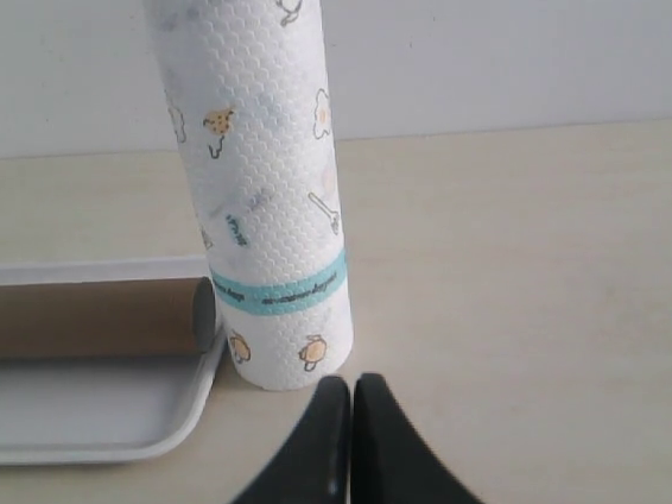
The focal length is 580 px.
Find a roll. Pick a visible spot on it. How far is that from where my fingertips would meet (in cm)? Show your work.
Where the fingertips would meet: pixel (353, 417), depth ≈ 12.0 cm
Roll: pixel (262, 191), depth ≈ 29.2 cm
Ahead = object depth − fingertip depth = 29.2 − 12.0 = 17.2 cm
Right of the fingertips ≈ -4.6 cm
Down from the fingertips ≈ -6.7 cm
Total distance = √(ahead² + right² + down²) = √(17.2² + (-4.6)² + (-6.7)²) = 19.0 cm
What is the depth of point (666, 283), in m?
0.41
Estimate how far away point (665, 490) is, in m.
0.28
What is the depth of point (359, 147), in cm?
66.6
